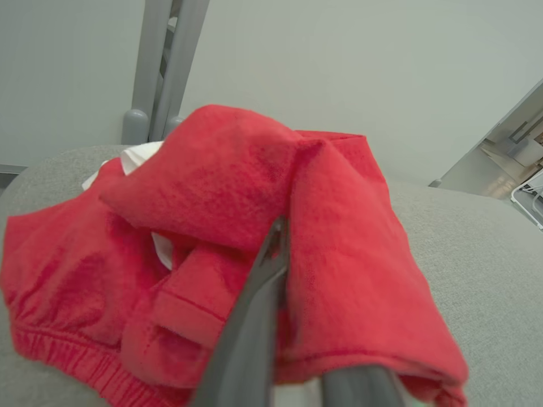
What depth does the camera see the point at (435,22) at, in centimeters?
54.2 cm
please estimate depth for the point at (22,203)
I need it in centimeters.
21.2 cm
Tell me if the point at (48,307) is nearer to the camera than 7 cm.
Nope
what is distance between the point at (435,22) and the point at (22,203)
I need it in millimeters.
726 mm
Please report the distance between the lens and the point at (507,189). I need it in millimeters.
2566 mm
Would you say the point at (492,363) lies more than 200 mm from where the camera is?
Yep
